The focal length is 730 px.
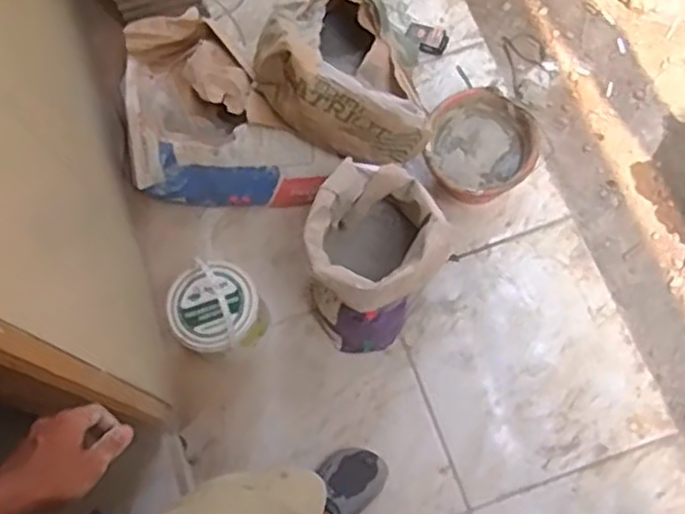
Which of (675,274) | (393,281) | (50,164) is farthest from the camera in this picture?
(675,274)

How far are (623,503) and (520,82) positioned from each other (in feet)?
3.456

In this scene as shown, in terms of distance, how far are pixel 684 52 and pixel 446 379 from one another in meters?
1.108

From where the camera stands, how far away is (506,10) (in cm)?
201.1

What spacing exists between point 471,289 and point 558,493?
1.525ft

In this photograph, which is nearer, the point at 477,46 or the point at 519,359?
the point at 519,359

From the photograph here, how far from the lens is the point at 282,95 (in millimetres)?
1526

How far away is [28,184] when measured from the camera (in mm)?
1373

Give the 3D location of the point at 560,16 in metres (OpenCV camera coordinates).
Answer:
(0.597, -0.659, 2.007)

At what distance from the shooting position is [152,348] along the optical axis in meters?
1.618

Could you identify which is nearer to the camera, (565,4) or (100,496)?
(100,496)

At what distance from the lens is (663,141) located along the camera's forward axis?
1.828 meters

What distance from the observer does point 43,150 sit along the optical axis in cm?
149.2

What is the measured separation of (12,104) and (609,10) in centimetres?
153.0

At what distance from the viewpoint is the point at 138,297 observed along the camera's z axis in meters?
1.649

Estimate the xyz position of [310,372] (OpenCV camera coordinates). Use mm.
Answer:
(-70, 254, 1614)

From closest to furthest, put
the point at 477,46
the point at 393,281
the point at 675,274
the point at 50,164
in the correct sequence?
the point at 393,281 < the point at 50,164 < the point at 675,274 < the point at 477,46

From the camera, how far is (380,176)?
146.1 cm

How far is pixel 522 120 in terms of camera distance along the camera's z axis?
5.400 feet

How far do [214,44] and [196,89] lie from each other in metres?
0.117

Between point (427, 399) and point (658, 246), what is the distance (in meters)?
0.668

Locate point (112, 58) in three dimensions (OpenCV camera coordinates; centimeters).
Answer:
(-64.8, -55.9, 208.1)

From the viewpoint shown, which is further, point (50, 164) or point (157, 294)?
point (157, 294)
